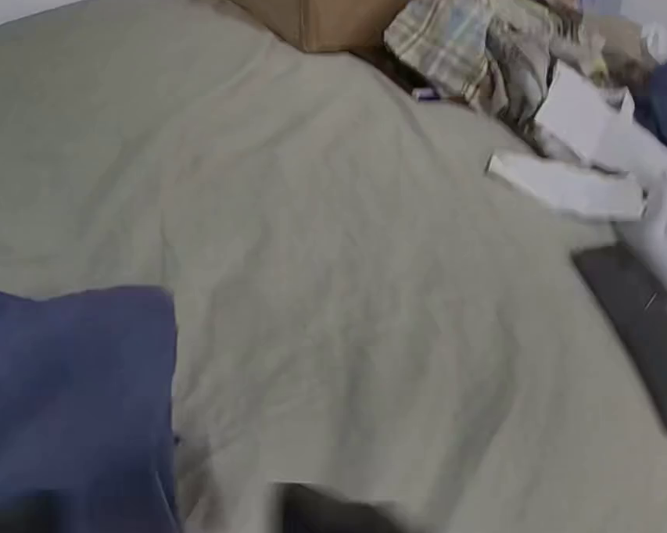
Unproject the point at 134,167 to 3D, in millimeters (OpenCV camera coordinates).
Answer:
(-161, -86, 338)

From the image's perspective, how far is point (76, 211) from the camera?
0.296 metres

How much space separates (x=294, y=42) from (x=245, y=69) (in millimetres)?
120

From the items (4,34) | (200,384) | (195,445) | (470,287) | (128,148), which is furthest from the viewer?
(4,34)

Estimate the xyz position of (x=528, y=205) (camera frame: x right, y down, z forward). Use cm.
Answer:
(17.3, -5.3, 37.6)

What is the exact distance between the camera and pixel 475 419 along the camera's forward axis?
0.236 meters

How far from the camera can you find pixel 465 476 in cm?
21.4

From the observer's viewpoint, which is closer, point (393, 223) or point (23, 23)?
point (393, 223)

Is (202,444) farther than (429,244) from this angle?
No

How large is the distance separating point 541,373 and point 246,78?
40.9cm

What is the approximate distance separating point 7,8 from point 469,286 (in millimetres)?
1079

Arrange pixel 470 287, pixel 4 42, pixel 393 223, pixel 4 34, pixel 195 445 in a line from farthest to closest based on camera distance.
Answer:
1. pixel 4 34
2. pixel 4 42
3. pixel 393 223
4. pixel 470 287
5. pixel 195 445

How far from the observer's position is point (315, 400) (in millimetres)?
228

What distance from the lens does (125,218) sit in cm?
29.6

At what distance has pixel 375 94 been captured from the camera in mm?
471

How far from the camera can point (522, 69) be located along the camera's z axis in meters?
0.433

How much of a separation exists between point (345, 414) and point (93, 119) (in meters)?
0.377

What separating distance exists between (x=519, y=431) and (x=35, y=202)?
38.1 centimetres

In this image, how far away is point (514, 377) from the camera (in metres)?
0.259

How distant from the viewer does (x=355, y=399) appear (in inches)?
9.17

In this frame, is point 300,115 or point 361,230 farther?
point 300,115

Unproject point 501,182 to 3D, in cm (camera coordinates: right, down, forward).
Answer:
(15.5, -7.4, 39.0)

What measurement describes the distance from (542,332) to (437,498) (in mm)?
137
